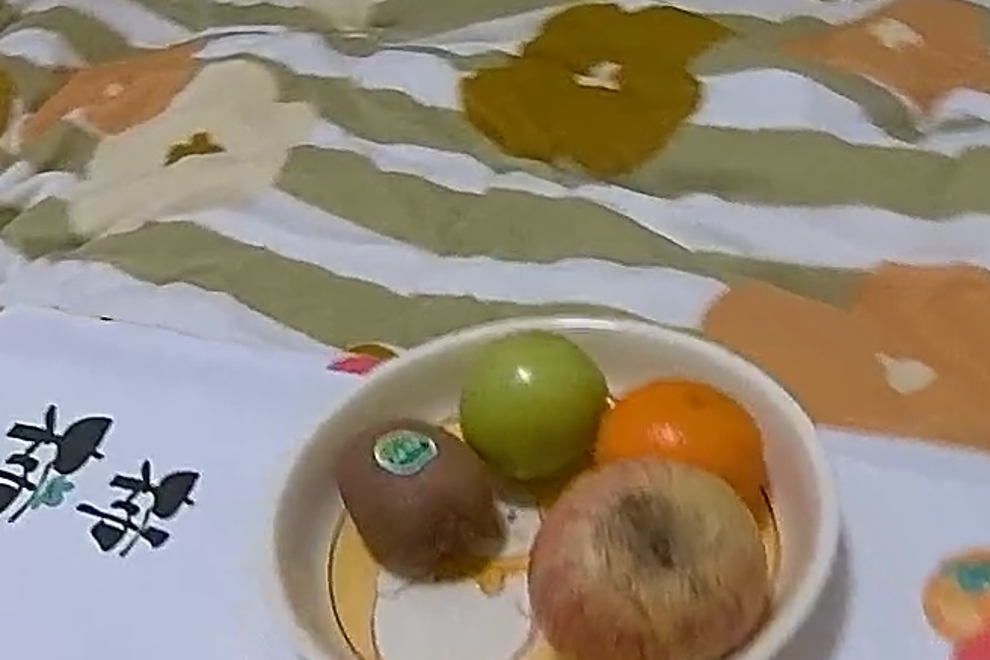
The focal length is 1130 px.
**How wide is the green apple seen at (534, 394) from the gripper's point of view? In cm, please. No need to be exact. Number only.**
5

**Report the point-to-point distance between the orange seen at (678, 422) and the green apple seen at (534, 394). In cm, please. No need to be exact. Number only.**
5

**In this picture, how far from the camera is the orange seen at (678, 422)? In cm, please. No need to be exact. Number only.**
39

